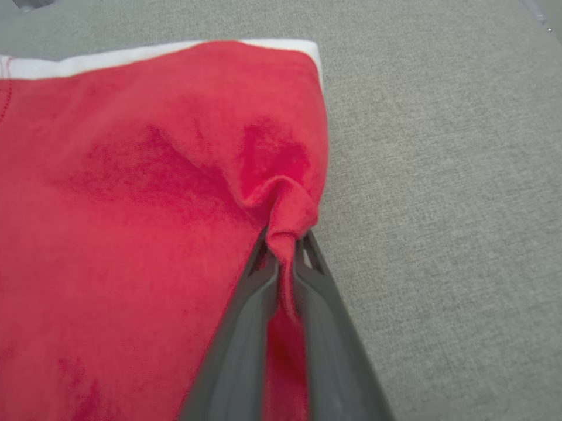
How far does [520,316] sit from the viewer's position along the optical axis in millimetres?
134

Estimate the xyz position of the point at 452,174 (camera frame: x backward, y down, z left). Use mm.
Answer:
(-161, -20, -95)

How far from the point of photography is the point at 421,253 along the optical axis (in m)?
0.144

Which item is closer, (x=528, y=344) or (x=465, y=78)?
(x=528, y=344)

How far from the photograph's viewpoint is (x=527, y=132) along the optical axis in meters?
0.170

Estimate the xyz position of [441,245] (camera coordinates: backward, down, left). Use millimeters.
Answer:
(-145, 17, -80)

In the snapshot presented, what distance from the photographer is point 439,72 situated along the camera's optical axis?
18.9cm

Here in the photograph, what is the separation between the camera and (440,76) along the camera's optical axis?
0.187 meters

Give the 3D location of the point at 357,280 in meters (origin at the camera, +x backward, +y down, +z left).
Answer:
(-0.139, 0.034, -0.036)

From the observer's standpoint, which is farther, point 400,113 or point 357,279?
point 400,113

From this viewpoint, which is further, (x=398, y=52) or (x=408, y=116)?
(x=398, y=52)

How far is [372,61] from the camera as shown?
0.193 m

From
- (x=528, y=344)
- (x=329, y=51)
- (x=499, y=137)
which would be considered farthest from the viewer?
(x=329, y=51)

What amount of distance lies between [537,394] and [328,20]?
0.250m

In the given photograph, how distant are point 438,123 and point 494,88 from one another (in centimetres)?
5.0

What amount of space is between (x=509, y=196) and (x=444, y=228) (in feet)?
0.144

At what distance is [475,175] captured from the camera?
16.0 centimetres

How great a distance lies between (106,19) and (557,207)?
32.8cm

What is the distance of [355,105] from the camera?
179 millimetres

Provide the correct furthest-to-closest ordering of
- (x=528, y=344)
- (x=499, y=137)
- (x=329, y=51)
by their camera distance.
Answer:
(x=329, y=51), (x=499, y=137), (x=528, y=344)

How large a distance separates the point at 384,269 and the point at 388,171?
2.21 inches

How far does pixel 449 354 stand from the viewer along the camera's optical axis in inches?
5.05

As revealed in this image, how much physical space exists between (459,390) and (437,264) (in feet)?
0.180
